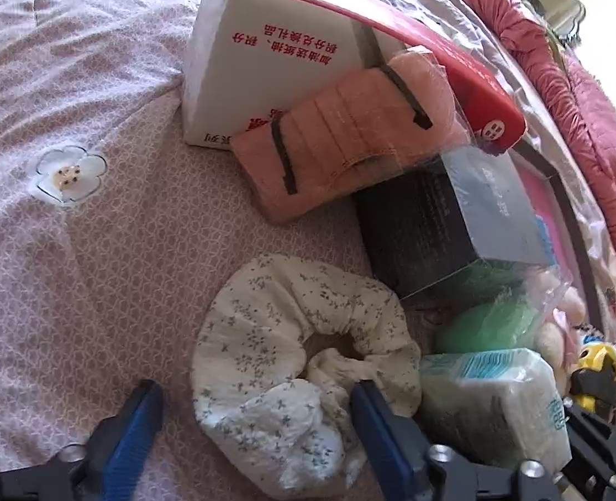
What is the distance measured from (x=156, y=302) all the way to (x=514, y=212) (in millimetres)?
163

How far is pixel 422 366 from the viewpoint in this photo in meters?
0.15

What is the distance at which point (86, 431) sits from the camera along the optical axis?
7.9cm

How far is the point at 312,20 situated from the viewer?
102 mm

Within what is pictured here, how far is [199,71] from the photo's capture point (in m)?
0.12

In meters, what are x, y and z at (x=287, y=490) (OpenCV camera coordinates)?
(-0.004, 0.079, 0.092)

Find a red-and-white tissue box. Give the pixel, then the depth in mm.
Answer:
[290,54], 112 mm

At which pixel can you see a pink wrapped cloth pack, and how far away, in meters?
(339, 142), 0.129 meters

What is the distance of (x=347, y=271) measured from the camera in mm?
161

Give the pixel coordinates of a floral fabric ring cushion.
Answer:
[294,369]

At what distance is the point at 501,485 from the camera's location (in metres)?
0.06

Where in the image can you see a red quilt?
(594,130)

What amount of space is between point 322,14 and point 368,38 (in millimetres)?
20

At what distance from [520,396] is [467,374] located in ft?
0.09

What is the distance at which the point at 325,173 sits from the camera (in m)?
0.14

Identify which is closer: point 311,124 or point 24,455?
point 24,455

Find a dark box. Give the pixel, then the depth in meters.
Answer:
(444, 225), 0.130 meters

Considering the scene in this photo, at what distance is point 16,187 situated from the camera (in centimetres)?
9.4

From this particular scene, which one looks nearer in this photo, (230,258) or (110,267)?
(110,267)

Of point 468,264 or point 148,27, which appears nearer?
point 468,264

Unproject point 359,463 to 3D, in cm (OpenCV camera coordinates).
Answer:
(2.1, 7.6, 10.6)

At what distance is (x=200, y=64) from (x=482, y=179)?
0.425ft
